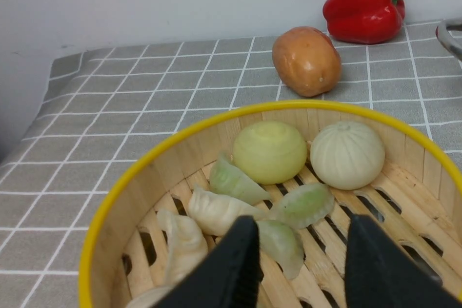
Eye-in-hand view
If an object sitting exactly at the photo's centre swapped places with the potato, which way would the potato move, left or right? left
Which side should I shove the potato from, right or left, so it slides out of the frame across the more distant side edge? right
